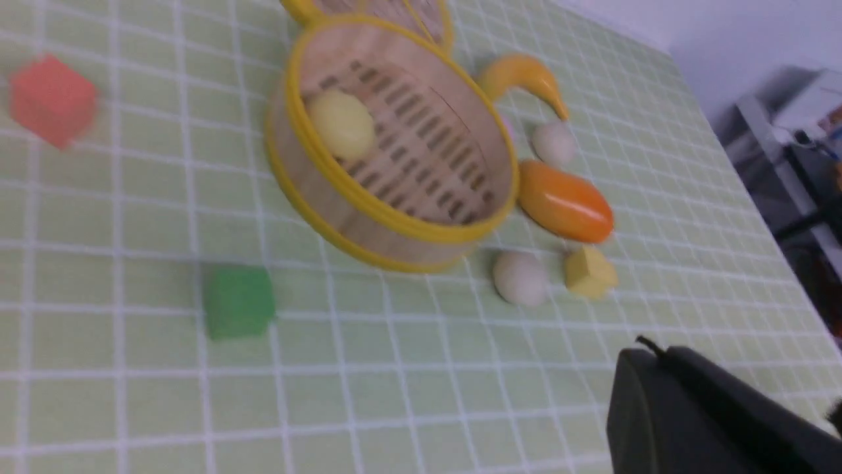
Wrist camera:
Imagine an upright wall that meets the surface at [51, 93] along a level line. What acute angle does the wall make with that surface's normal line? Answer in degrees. 4°
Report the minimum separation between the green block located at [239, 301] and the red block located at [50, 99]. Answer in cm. 13 cm
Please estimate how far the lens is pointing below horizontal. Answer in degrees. 43°
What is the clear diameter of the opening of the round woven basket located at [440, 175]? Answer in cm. 21 cm
